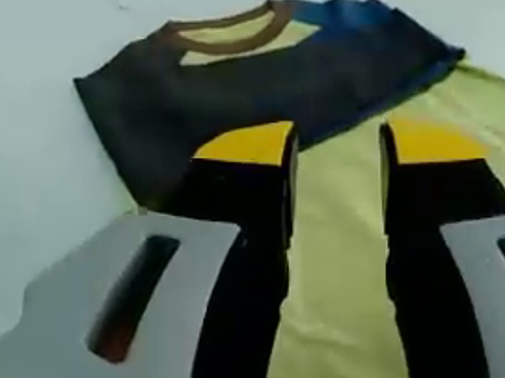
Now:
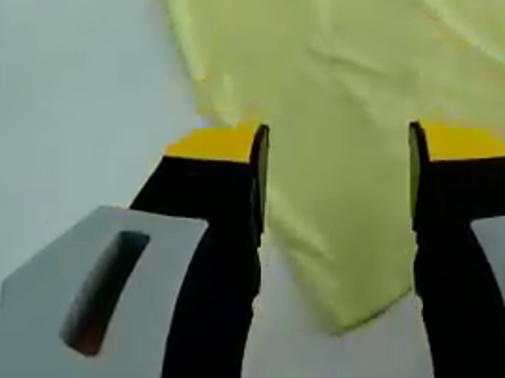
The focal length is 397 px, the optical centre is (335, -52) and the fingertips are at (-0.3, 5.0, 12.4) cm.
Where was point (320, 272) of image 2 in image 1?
out of view
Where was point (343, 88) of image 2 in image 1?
[326, 367]
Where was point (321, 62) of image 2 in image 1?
[300, 342]
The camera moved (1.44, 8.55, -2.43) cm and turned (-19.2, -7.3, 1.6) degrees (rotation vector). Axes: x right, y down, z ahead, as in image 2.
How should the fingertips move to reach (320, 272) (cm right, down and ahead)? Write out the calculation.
In image 1: out of view, so can't triangulate
Estimated depth ≈ 12.5 cm
Right of the camera ≈ -0.7 cm
Down from the camera ≈ 13.6 cm
From the fingertips = (right, down, depth) - fingertips = (-0.7, 13.6, 12.5) - (-0.3, 5.0, 12.4) = (-0.4, 8.6, 0.1) cm
Between the fingers? no
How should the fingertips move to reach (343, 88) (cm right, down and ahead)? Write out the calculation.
In image 1: (326, 367)
Lens distortion: too large to triangulate
Estimated depth ≈ 19.6 cm
Right of the camera ≈ 0.4 cm
Down from the camera ≈ 7.2 cm
From the fingertips = (right, down, depth) - fingertips = (0.4, 7.2, 19.6) - (-0.3, 5.0, 12.4) = (0.7, 2.2, 7.2) cm
Between the fingers? no
